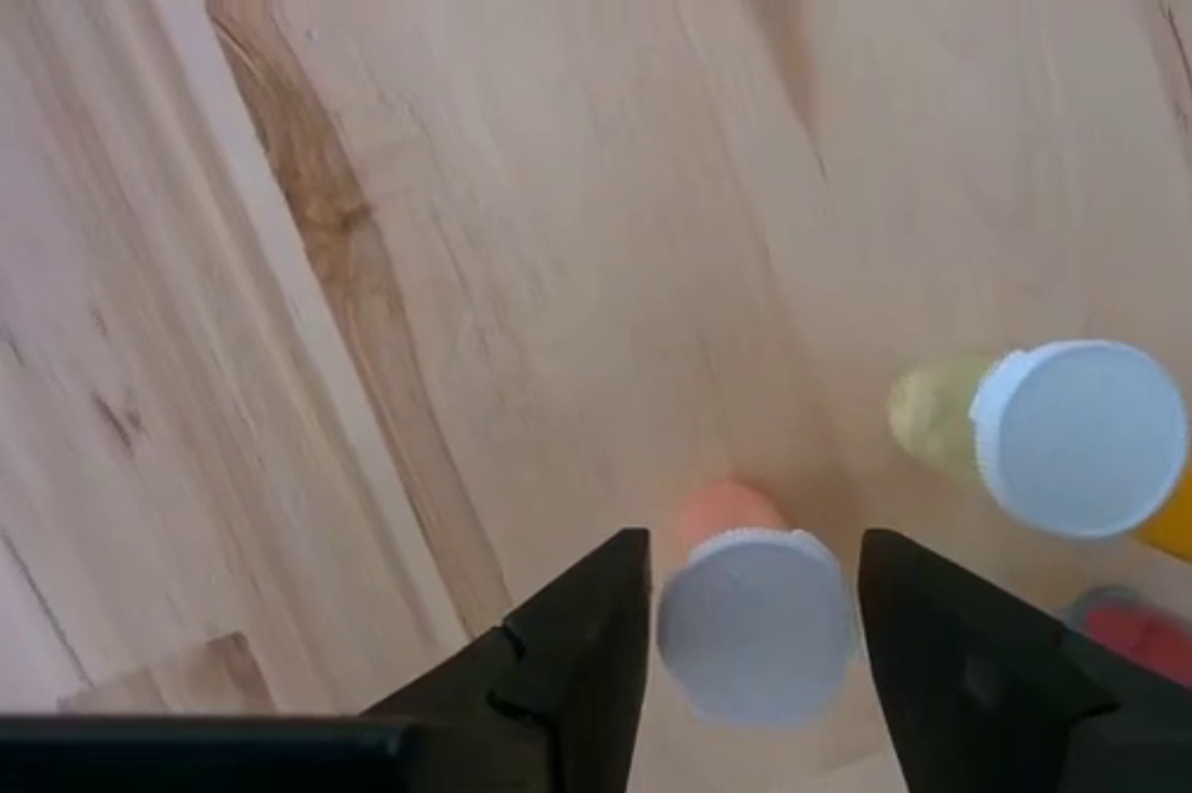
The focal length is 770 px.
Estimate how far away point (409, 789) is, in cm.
3.4
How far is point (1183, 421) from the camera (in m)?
0.10
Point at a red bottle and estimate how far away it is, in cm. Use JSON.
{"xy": [1162, 642], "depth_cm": 15.3}
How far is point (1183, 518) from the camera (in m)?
0.12
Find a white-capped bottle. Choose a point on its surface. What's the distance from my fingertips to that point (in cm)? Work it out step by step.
Where the fingertips would meet: at (769, 568), depth ≈ 11.0 cm
White-capped bottle: at (753, 623), depth ≈ 10.1 cm
Ahead = object depth − fingertip depth = 10.1 − 11.0 = -0.9 cm
Right of the fingertips ≈ -0.3 cm
Down from the fingertips ≈ 0.6 cm
Distance = √(ahead² + right² + down²) = √((-0.9)² + (-0.3)² + 0.6²) = 1.1 cm
